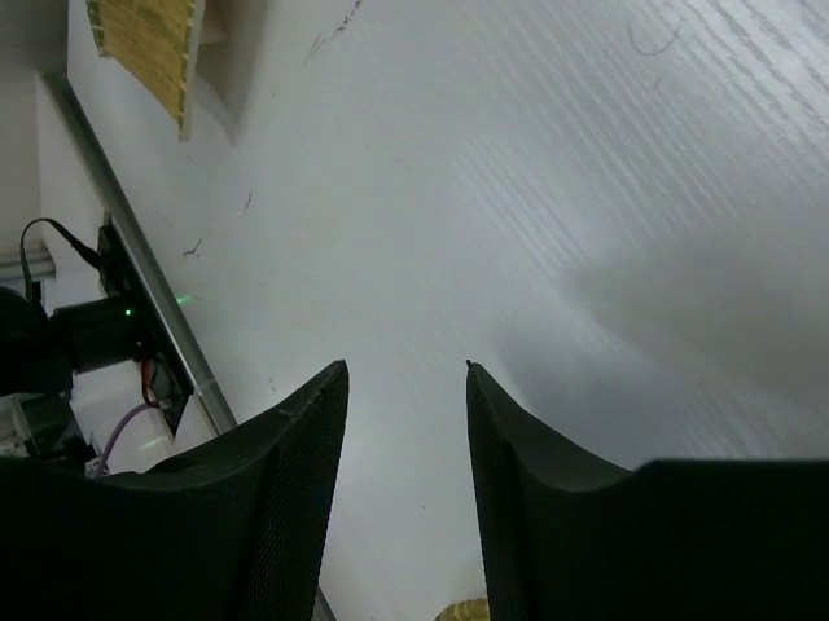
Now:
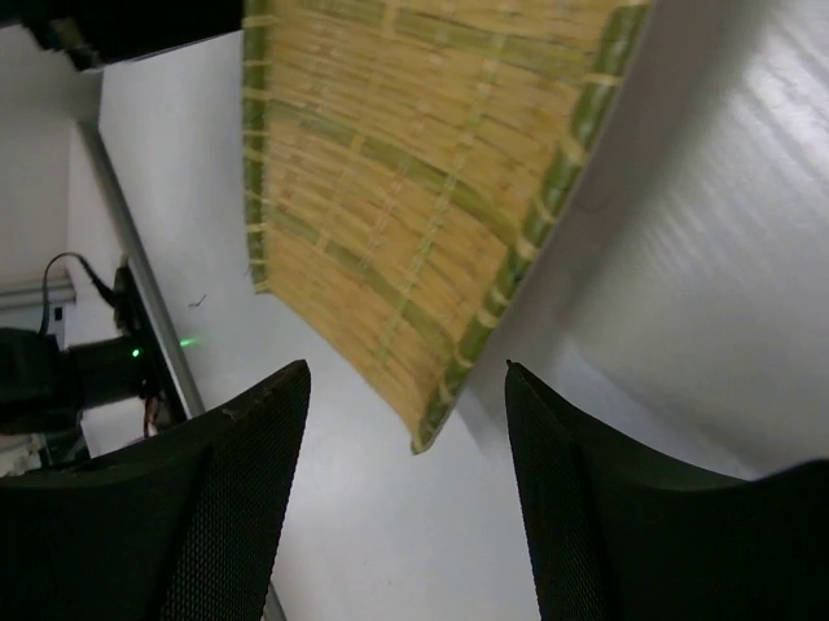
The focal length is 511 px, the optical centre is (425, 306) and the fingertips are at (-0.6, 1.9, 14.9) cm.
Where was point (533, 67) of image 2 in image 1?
out of view
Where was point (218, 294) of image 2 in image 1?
[216, 237]
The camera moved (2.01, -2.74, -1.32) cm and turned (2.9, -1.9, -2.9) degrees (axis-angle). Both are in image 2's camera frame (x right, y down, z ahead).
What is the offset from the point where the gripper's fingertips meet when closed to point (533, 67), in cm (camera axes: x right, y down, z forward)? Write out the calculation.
Same point in image 1: out of view, so can't triangulate
Depth ~ 13.7 cm
Right of the camera = (x - centre x) * depth / focal length = (533 - 425) * 13.7 / 511 = 2.9 cm
Down from the camera = (y - centre y) * depth / focal length = (67 - 306) * 13.7 / 511 = -6.4 cm
From the fingertips = (right, down, depth) - fingertips = (2.9, -6.4, 13.7) - (-0.6, 1.9, 14.9) = (3.5, -8.3, -1.2) cm
Would closing now pinch that exact spot? no
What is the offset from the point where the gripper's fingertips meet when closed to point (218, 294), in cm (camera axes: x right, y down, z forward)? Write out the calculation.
Same point in image 1: (216, 237)
Lens distortion: small
Corrected for the turn = (216, 237) rotated by (-2.9, 1.9, 2.9) degrees = (240, 254)
Parallax in y = 254 - 294 = -40 px
Pixels from centre = 254 - 306 = -52 px
Depth = (focal length * move down - pixels from centre * move ahead) / parallax = (511 * (-2.74) - (-52) * (-1.32)) / (-40) = (-1400.14 - 68.64) / (-40) = -1468.78 / (-40) = 36.7 cm
Right of the camera ~ -15.1 cm
Down from the camera ~ -0.9 cm
From the fingertips = (right, down, depth) - fingertips = (-15.1, -0.9, 36.7) - (-0.6, 1.9, 14.9) = (-14.5, -2.8, 21.8) cm
Would closing now pinch that exact spot? no
